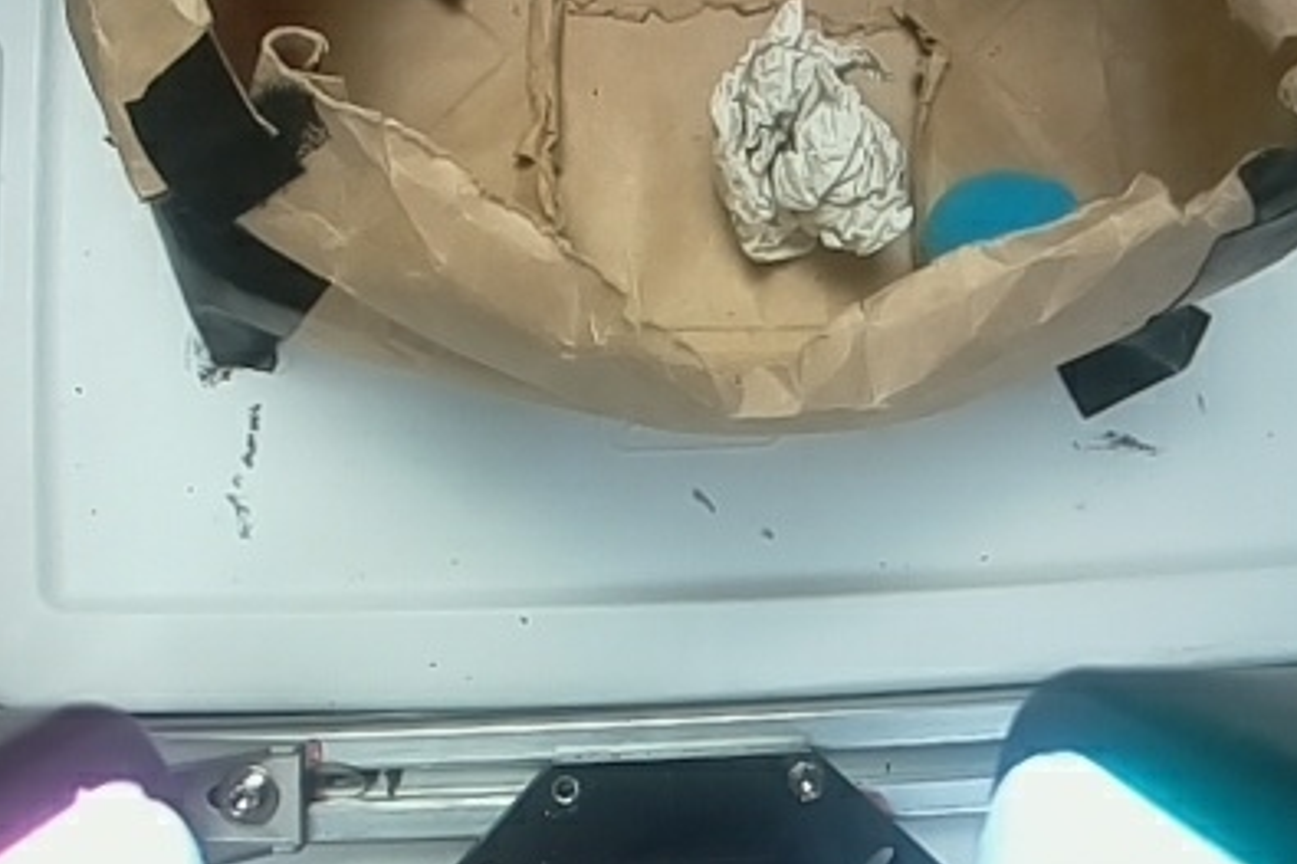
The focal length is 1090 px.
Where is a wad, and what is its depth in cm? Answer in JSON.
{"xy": [802, 136], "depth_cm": 26.6}
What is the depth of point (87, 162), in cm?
30.1
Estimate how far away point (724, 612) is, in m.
0.283
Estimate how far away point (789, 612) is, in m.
0.283
